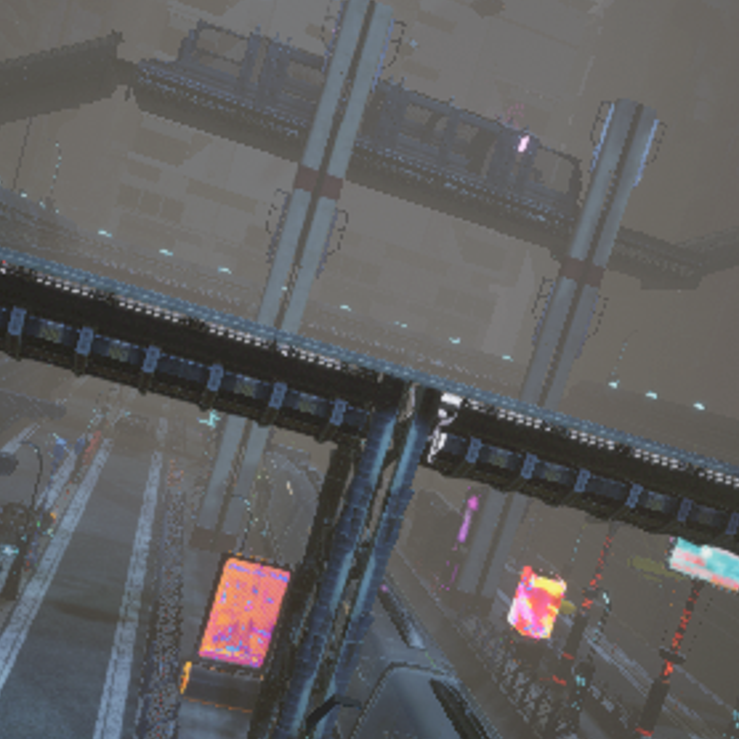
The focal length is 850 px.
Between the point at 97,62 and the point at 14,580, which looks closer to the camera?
the point at 14,580

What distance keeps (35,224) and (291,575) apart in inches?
1025

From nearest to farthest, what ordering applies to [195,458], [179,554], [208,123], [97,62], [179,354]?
[179,354]
[179,554]
[97,62]
[208,123]
[195,458]

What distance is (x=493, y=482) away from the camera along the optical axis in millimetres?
19652

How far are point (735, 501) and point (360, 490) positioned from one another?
8872mm

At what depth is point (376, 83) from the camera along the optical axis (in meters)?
41.0

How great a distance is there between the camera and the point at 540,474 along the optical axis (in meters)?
19.1

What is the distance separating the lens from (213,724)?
25.0 metres

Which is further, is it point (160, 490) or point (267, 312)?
point (160, 490)

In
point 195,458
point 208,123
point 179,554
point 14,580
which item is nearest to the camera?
point 14,580

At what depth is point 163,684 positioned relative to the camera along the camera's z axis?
82.9ft

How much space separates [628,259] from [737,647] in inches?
820

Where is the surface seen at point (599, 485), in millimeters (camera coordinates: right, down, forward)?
(5179, 2700, 19452)

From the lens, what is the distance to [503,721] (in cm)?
3356

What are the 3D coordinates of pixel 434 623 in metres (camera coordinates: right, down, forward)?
(3.28, 13.21, 43.22)

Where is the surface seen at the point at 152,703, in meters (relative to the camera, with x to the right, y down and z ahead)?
(-6.47, 9.99, 24.42)

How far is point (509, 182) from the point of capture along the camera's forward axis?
43811 millimetres

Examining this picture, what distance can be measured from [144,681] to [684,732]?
975 inches

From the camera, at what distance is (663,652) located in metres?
30.1

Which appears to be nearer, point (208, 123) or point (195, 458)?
point (208, 123)

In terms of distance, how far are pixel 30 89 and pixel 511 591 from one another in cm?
3835

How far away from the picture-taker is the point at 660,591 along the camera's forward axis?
49091 millimetres

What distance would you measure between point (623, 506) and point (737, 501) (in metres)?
2.78
